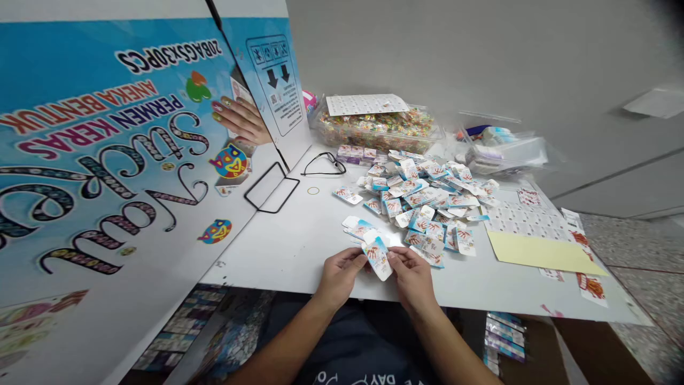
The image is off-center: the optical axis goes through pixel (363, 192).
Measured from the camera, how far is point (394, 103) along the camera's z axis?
0.58 m

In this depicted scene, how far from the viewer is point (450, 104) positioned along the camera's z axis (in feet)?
3.71

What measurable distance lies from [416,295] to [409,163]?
37.0 cm

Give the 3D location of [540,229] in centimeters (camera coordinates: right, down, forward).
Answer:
(52.7, 14.6, 50.3)

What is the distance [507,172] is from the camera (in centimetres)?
60.2

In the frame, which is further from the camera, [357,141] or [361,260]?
[357,141]

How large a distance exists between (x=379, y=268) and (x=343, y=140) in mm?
522

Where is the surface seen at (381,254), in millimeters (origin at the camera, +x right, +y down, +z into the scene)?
(31, 155, 318)

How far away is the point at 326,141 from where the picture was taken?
2.023 feet

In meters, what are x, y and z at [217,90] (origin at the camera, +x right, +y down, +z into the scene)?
(-0.201, -0.186, 0.231)

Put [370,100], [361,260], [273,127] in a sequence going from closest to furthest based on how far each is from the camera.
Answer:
[361,260] → [273,127] → [370,100]

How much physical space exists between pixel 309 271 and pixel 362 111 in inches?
24.08

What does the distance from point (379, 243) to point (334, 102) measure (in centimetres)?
63.0

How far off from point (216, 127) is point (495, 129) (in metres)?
0.92

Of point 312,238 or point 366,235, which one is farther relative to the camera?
point 312,238

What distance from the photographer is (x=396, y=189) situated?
434 mm

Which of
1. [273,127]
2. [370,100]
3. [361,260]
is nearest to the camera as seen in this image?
[361,260]

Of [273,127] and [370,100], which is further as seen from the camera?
[370,100]

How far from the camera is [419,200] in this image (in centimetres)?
42.6

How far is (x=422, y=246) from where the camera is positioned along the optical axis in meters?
0.38

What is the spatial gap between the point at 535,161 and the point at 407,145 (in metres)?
0.40

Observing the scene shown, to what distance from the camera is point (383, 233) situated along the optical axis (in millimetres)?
420

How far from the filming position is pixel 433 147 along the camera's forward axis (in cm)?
76.6
